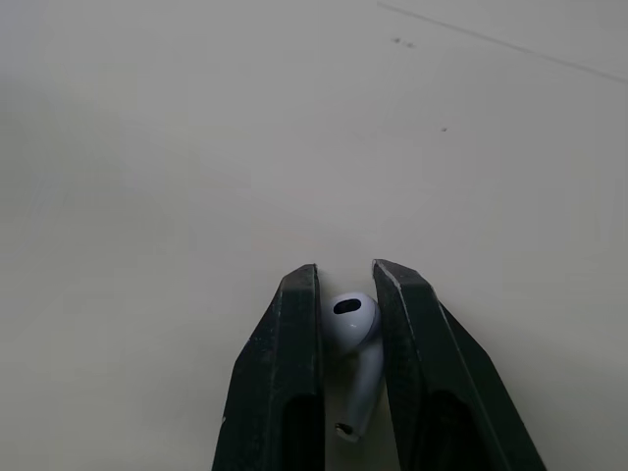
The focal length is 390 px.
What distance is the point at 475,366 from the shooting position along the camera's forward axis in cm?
6.3

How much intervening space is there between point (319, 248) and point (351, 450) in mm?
48

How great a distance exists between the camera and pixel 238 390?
0.062 m

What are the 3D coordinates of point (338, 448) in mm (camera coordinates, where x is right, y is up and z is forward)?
(5, -44, 79)

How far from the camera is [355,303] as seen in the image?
0.088 m

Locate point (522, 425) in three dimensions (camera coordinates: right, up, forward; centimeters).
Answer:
(3.1, -2.8, 5.7)

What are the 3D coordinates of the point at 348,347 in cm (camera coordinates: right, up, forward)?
(0.8, -2.4, 8.4)

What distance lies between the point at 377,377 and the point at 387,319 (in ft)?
0.043

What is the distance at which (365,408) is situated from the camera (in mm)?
81

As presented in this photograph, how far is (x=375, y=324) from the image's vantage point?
8.6cm

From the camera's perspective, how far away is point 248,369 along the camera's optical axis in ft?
0.213

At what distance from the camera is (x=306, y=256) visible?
4.01 inches

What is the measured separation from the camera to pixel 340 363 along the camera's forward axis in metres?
0.085

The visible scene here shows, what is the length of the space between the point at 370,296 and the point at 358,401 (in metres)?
0.024

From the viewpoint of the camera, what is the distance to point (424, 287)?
77 mm
